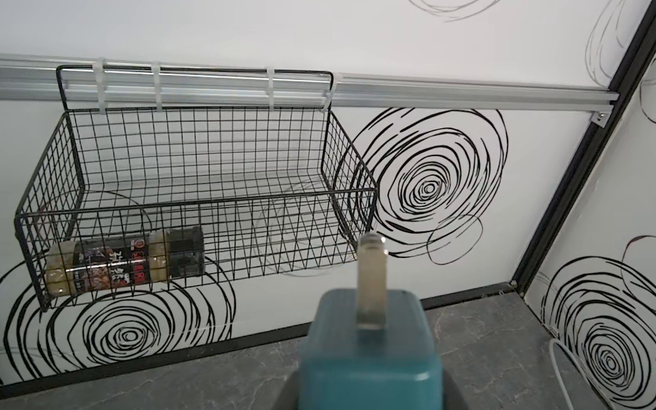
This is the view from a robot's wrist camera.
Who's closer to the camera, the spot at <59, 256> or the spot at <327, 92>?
The spot at <59, 256>
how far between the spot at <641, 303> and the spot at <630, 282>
3.3cm
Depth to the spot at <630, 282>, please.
65.8cm
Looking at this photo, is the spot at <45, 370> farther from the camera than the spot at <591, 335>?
No
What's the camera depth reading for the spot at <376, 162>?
59.7cm
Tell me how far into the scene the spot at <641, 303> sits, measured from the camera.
64.6cm
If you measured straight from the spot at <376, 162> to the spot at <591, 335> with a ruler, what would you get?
54.0cm
